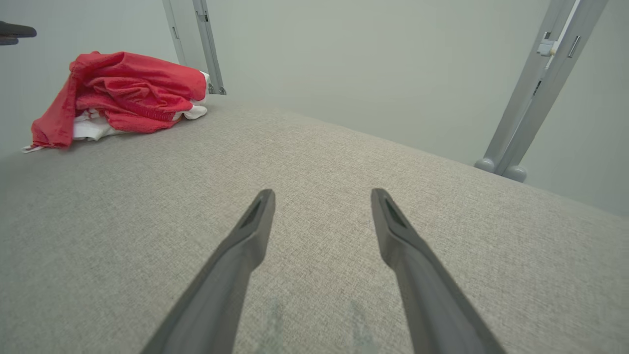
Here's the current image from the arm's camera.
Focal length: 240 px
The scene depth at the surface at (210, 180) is 25.8 cm.
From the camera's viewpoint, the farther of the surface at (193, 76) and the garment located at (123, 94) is the surface at (193, 76).
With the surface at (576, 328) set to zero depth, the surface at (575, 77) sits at 27.6 cm.
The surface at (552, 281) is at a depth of 16.4 cm.
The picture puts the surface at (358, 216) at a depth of 21.2 cm.
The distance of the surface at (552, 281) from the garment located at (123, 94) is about 49.7 cm.
